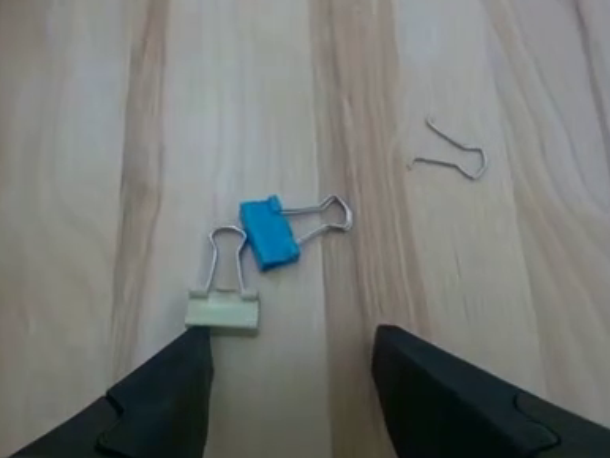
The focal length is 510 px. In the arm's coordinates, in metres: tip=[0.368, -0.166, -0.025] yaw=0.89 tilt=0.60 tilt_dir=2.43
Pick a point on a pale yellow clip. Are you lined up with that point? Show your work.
Pale yellow clip: pixel (223, 313)
Spot straight below the gripper: (285, 346)
Error right in the image ~ -0.014 m
Error up in the image ~ 0.006 m
Image right, in the arm's axes = (cos(yaw), sin(yaw)) = (cos(0.89), sin(0.89)) = (0.629, 0.777)
Image up, in the arm's axes = (-sin(yaw), cos(yaw)) = (-0.777, 0.629)
Move = error right * image right + error up * image up = -0.014 * (0.629, 0.777) + 0.006 * (-0.777, 0.629) = (-0.013, -0.007) m
Goal = tip + move = (0.368, -0.166) + (-0.013, -0.007) = (0.355, -0.173) m
Length of the move = sqrt((-0.013)**2 + (-0.007)**2) = 0.015 m
Lined up (within 0.02 m)? 0.015 < 0.02, so yes
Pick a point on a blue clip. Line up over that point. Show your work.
Blue clip: pixel (269, 229)
Spot straight below the gripper: (285, 346)
Error right in the image ~ -0.004 m
Error up in the image ~ 0.025 m
Image right, in the arm's axes = (cos(yaw), sin(yaw)) = (cos(0.89), sin(0.89)) = (0.629, 0.777)
Image up, in the arm's axes = (-sin(yaw), cos(yaw)) = (-0.777, 0.629)
Move = error right * image right + error up * image up = -0.004 * (0.629, 0.777) + 0.025 * (-0.777, 0.629) = (-0.022, 0.013) m
Goal = tip + move = (0.368, -0.166) + (-0.022, 0.013) = (0.346, -0.153) m
Length of the move = sqrt((-0.022)**2 + 0.013**2) = 0.026 m
Lined up to begin with (within 0.02 m)? 0.026 >= 0.02, so no
